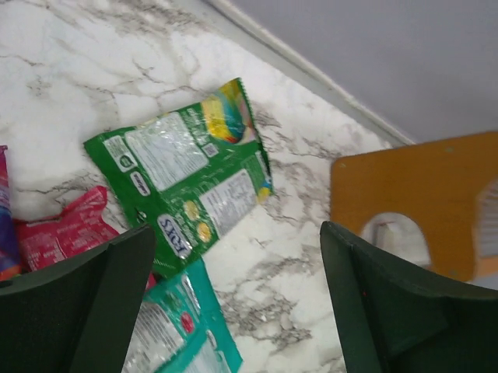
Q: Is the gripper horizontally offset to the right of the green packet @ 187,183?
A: yep
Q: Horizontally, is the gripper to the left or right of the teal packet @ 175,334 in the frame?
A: right
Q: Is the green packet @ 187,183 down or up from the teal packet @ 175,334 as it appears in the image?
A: up
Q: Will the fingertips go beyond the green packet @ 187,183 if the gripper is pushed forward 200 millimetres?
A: yep
